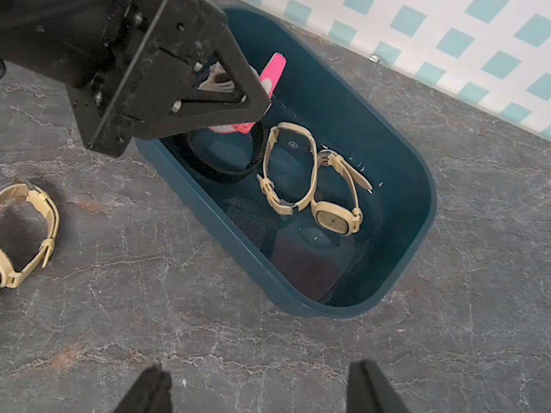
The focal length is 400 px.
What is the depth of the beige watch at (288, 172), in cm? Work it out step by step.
Physical span ≈ 7.6 cm
Edge pixels: (279, 214), (300, 125)
Span in pixels = √((300 - 279)² + (214 - 125)²) = 91 px
Depth = focal length × physical span / span in pixels = 400 × 7.6 / 91 = 33.4 cm
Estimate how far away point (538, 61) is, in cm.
46.2
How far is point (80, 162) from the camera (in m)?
0.320
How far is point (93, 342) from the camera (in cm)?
26.5
